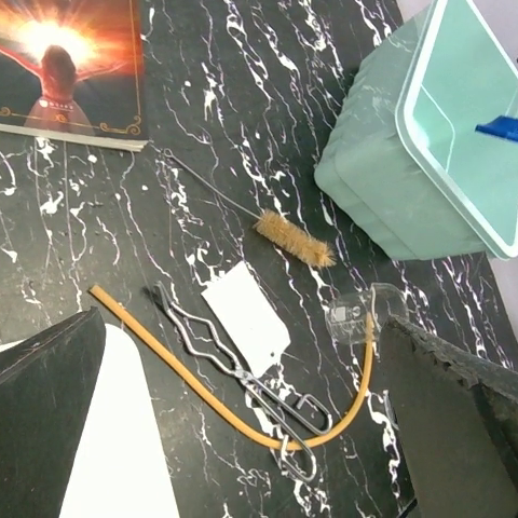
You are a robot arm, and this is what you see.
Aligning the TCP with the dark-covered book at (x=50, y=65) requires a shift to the left.
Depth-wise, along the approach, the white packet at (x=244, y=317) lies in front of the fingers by 0.16 m.
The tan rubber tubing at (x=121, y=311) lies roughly 0.23 m from the fingertips.
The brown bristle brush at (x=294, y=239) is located 0.33 m from the end effector's fingertips.
